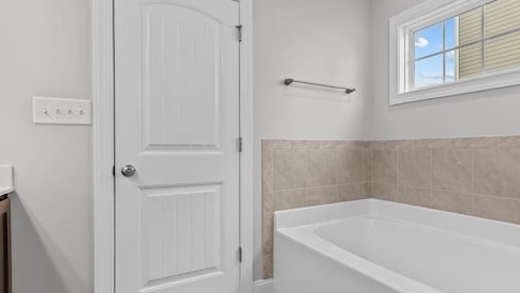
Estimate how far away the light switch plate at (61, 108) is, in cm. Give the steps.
Endpoints: (32, 110), (91, 111)
Actual size ≈ 28.6 cm
Size in the image = √((91 − 32)² + (111 − 110)²) = 59 px
Focal length ≈ 300 px
Depth = focal length × actual size ÷ size in the image = 300 × 28.6 ÷ 59 = 145.4 cm
